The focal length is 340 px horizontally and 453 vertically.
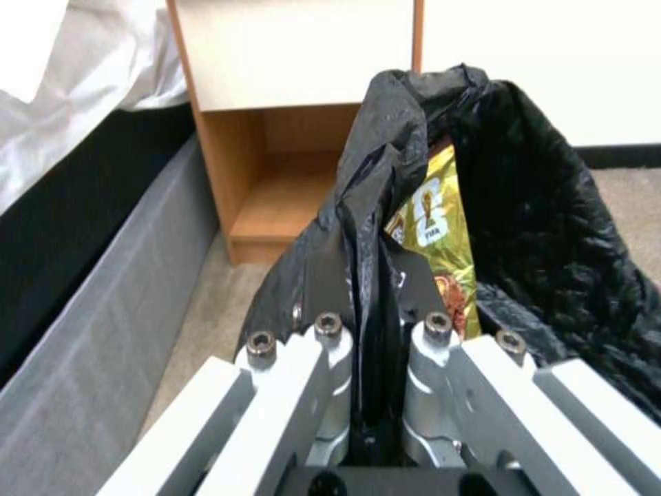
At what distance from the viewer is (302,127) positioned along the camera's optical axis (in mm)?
908

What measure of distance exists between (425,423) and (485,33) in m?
0.796

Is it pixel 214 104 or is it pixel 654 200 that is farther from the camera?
pixel 654 200

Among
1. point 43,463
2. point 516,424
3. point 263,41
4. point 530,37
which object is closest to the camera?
point 516,424

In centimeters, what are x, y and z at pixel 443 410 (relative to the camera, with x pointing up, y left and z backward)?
(-3.5, -3.2, -9.4)

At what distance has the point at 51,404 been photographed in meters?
0.376

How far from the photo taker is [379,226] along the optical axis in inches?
4.81

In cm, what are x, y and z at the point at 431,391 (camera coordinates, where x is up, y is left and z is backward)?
(-3.0, -2.8, -9.3)

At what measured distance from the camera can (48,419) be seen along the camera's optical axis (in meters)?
0.371

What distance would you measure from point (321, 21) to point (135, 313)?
435mm

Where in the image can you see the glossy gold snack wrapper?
(438, 228)

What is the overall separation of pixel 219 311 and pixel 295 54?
15.34 inches

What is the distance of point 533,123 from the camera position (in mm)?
185

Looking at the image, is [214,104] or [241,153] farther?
[241,153]

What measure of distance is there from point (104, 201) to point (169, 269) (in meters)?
0.143

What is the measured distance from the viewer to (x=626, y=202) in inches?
30.25

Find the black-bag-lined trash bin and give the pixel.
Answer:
(551,228)

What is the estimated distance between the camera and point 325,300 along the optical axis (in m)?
0.102

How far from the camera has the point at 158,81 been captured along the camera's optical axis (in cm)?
59.4
